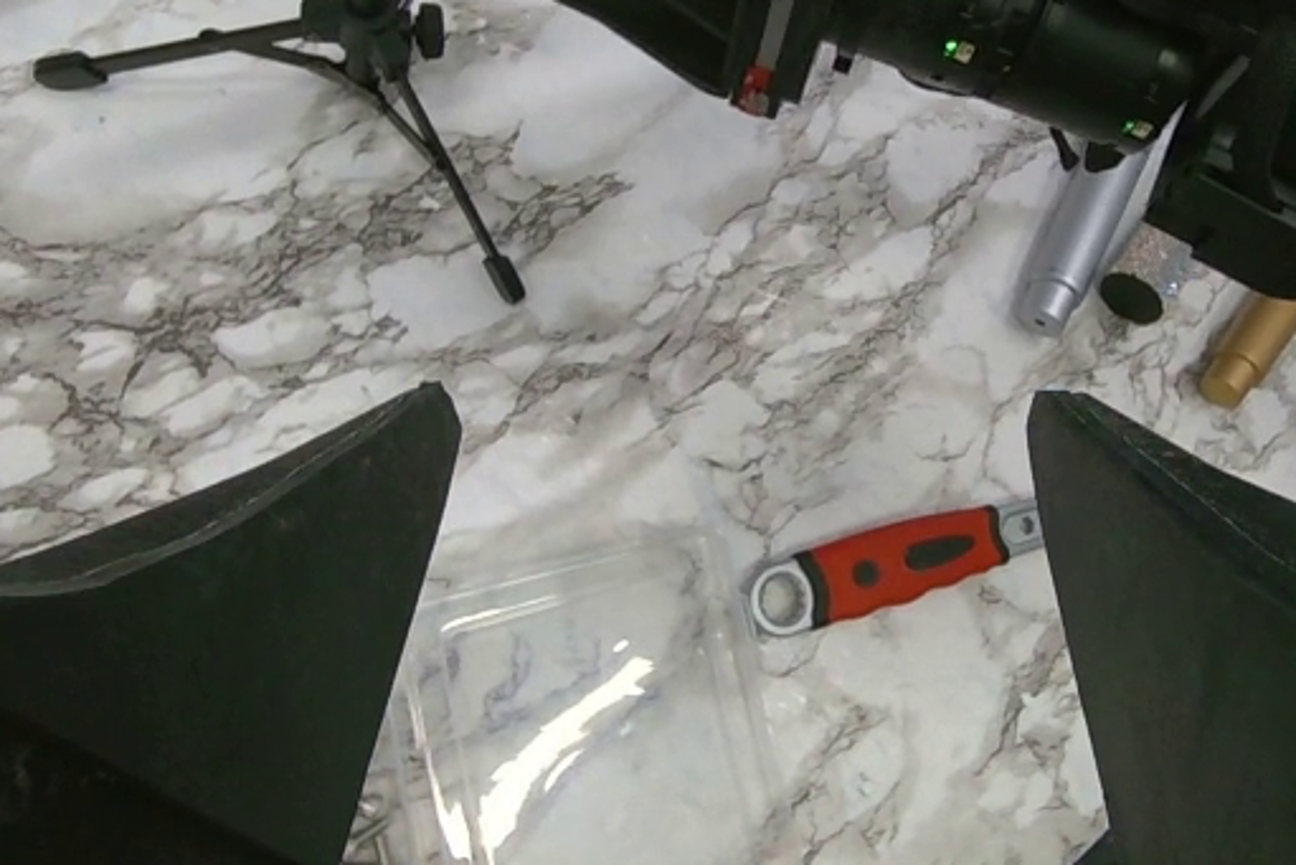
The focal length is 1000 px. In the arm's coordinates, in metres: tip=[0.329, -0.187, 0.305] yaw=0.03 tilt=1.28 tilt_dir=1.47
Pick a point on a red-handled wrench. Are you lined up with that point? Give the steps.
Red-handled wrench: at (881, 566)
Where the gripper would land, going straight down: (490, 585)
Error right in the picture ≈ 0.167 m
Error up in the picture ≈ 0.012 m
Picture right, in the arm's axes = (cos(yaw), sin(yaw)) = (cos(0.03), sin(0.03)) = (1.000, 0.030)
Picture up, in the arm's axes = (-sin(yaw), cos(yaw)) = (-0.030, 1.000)
Move = error right × picture right + error up × picture up = 0.167 × (1.000, 0.030) + 0.012 × (-0.030, 1.000) = (0.167, 0.017) m
Goal = tip + move = (0.329, -0.187) + (0.167, 0.017) = (0.496, -0.170) m
Length of the move = √(0.167² + 0.017²) = 0.168 m
Lined up (within 0.02 m)? 0.168 ≥ 0.02, so no
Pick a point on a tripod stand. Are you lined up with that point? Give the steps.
Tripod stand: at (363, 16)
Where the gripper would land, going straight down: (490, 585)
Error right in the picture ≈ -0.076 m
Error up in the picture ≈ 0.195 m
Picture right, in the arm's axes = (cos(yaw), sin(yaw)) = (cos(0.03), sin(0.03)) = (1.000, 0.030)
Picture up, in the arm's axes = (-sin(yaw), cos(yaw)) = (-0.030, 1.000)
Move = error right × picture right + error up × picture up = -0.076 × (1.000, 0.030) + 0.195 × (-0.030, 1.000) = (-0.082, 0.193) m
Goal = tip + move = (0.329, -0.187) + (-0.082, 0.193) = (0.247, 0.006) m
Length of the move = √((-0.082)² + 0.193²) = 0.210 m
Lined up (within 0.02 m)? 0.210 ≥ 0.02, so no
